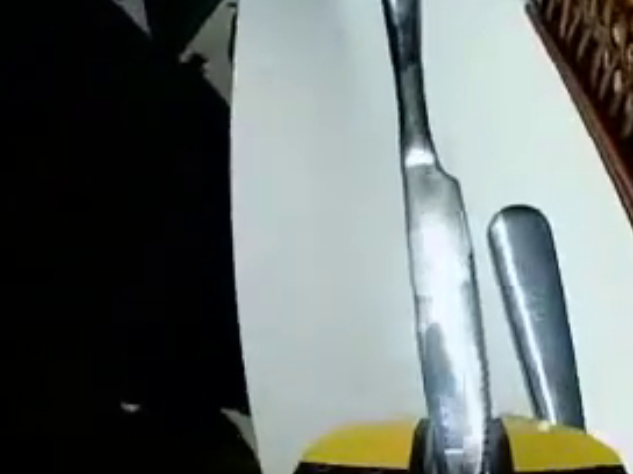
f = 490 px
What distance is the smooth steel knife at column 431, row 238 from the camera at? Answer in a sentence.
The distance between the lens and the smooth steel knife at column 431, row 238 is 5.7 inches.

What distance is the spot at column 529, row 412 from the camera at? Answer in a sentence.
The distance between the lens and the spot at column 529, row 412 is 4.6 inches.

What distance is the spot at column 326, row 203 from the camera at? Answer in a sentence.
The distance between the lens and the spot at column 326, row 203 is 6.5 inches.

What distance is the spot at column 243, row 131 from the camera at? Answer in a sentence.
The distance between the lens and the spot at column 243, row 131 is 7.6 inches.

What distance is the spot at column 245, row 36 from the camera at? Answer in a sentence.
The distance between the lens and the spot at column 245, row 36 is 8.8 inches.

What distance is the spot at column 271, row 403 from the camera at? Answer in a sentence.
The distance between the lens and the spot at column 271, row 403 is 5.4 inches.

